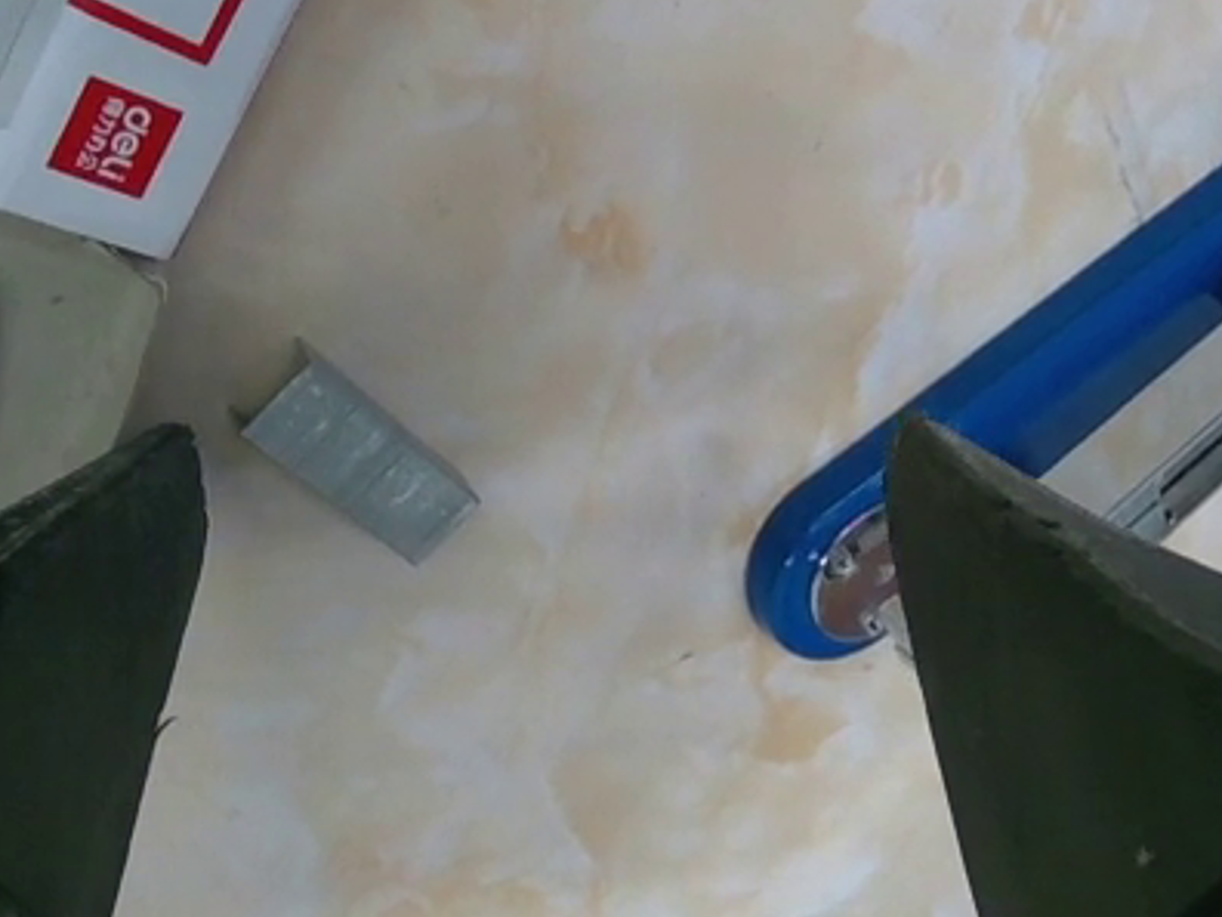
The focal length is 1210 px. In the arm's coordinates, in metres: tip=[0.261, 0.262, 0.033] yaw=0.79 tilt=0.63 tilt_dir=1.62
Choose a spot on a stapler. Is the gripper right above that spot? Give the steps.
Stapler: pixel (1164, 365)
Where the gripper would land: (480, 382)
Gap right in the picture ≈ 0.114 m
Gap up in the picture ≈ -0.013 m
Picture right, in the arm's axes = (cos(yaw), sin(yaw)) = (cos(0.79), sin(0.79)) = (0.704, 0.710)
Picture up, in the arm's axes = (-sin(yaw), cos(yaw)) = (-0.710, 0.704)
Move = gap right × picture right + gap up × picture up = 0.114 × (0.704, 0.710) + (-0.013) × (-0.710, 0.704) = (0.089, 0.072) m
New position = tip + move = (0.261, 0.262) + (0.089, 0.072) = (0.350, 0.334) m
Distance to move = √(0.089² + 0.072²) = 0.114 m
Lined up (within 0.02 m)? 0.114 ≥ 0.02, so no
